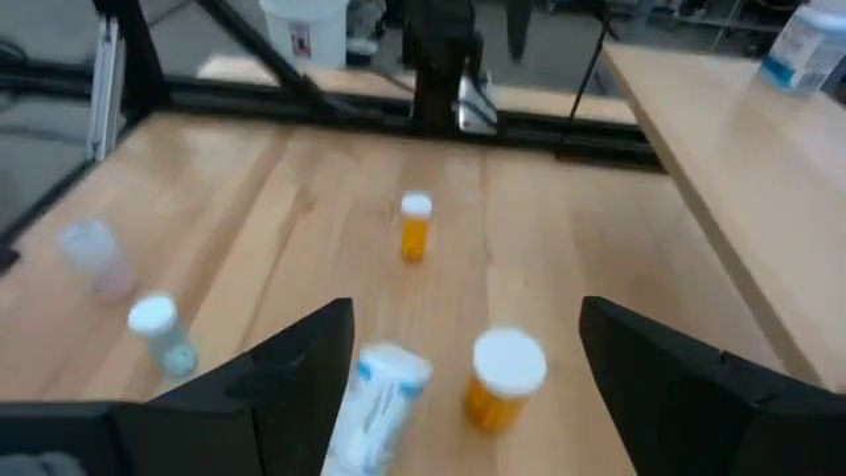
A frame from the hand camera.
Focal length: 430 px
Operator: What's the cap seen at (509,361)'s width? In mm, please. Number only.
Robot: 43
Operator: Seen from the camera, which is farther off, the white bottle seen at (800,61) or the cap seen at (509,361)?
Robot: white bottle
